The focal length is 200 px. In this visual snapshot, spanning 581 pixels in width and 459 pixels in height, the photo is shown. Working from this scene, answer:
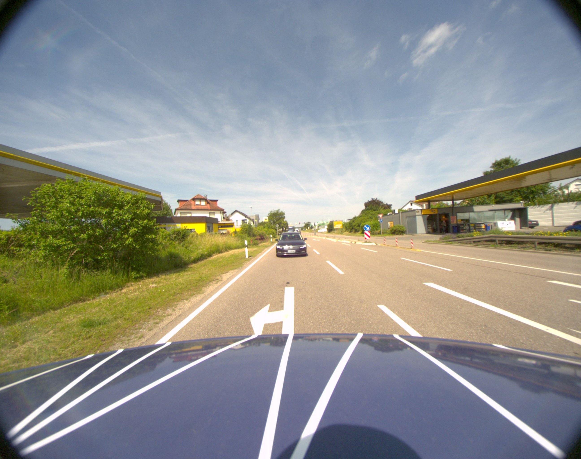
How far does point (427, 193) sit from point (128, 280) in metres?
30.9

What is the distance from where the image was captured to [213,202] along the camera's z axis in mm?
44611

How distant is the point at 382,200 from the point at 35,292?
84326mm

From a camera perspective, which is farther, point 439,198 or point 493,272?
point 439,198

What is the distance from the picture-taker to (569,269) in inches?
283

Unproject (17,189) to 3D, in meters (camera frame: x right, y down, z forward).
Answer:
(-19.25, -2.98, 14.35)

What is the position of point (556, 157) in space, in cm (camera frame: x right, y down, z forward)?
(1750, -492, 1347)

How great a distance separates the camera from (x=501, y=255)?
35.0 ft

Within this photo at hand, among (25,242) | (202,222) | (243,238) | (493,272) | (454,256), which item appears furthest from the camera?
(202,222)

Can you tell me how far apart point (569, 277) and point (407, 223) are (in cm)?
2575

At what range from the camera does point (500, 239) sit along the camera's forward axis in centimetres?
1241

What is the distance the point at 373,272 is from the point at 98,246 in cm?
956

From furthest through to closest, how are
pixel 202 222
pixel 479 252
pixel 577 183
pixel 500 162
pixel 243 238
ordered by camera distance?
pixel 577 183
pixel 500 162
pixel 202 222
pixel 243 238
pixel 479 252

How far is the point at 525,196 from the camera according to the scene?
38981 millimetres

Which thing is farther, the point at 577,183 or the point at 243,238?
the point at 577,183

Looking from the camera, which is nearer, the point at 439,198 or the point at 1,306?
the point at 1,306

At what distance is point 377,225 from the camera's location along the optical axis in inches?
1529

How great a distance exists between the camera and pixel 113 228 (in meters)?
6.38

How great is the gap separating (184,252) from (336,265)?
766 centimetres

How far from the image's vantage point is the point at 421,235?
26.5m

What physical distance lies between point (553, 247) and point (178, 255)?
1887 centimetres

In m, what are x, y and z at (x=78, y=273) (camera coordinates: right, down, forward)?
(-5.89, 1.14, 5.63)

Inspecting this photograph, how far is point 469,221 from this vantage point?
29349 mm
